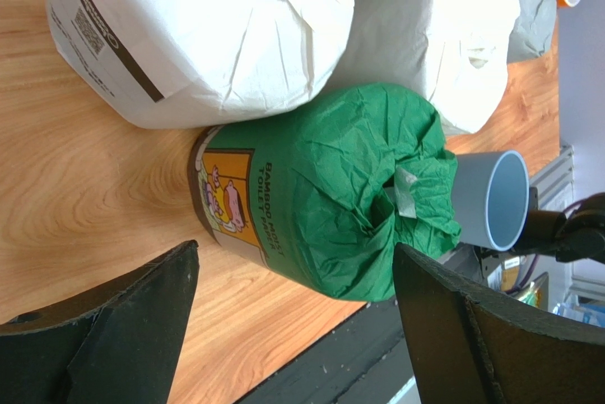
Question: If you faced the camera, which of your ears, left or right, would be farther from the white roll near x=200, y=62?
Answer: left

Question: The white roll near x=200, y=62 would fall on which page of a book spread, left or right, if the image is printed as-is?
Answer: left

